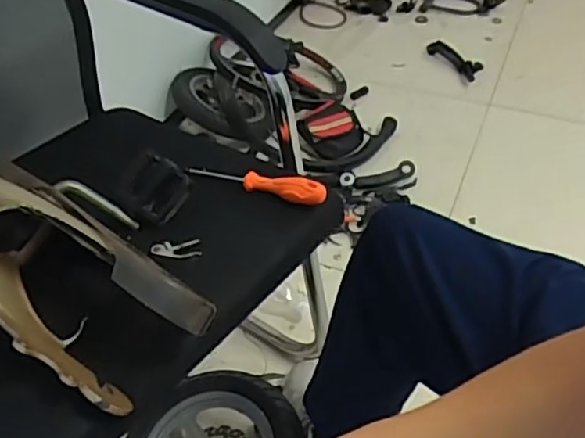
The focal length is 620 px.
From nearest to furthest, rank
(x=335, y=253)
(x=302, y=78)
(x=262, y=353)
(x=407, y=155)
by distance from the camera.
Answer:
1. (x=262, y=353)
2. (x=335, y=253)
3. (x=407, y=155)
4. (x=302, y=78)

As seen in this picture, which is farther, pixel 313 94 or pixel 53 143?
pixel 313 94

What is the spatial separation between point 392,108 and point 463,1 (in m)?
0.782

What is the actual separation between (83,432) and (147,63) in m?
1.334

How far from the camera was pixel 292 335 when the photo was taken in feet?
4.050

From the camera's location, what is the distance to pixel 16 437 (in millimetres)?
553

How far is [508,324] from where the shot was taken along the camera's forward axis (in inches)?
20.89

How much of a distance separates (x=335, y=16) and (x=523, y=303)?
1.925 m

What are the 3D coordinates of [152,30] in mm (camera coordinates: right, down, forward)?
(-359, -483, 1592)

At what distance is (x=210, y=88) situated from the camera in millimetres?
1685

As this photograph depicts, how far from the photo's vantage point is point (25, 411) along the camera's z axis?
1.844 ft

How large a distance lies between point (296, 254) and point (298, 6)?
5.740ft

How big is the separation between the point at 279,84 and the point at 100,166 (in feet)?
1.145

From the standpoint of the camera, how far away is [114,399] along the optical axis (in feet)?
1.866

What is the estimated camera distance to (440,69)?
200.9cm

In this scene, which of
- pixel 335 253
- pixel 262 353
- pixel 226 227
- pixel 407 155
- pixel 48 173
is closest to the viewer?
pixel 226 227

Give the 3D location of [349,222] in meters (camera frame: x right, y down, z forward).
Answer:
(0.133, 0.008, 1.442)

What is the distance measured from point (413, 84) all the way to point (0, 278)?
1559 mm

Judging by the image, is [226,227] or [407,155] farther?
[407,155]

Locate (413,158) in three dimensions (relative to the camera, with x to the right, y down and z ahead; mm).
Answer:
(309, -155, 1592)

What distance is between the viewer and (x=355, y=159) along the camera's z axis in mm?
1632

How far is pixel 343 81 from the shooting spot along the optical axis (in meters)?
1.941

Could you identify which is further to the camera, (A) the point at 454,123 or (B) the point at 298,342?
(A) the point at 454,123
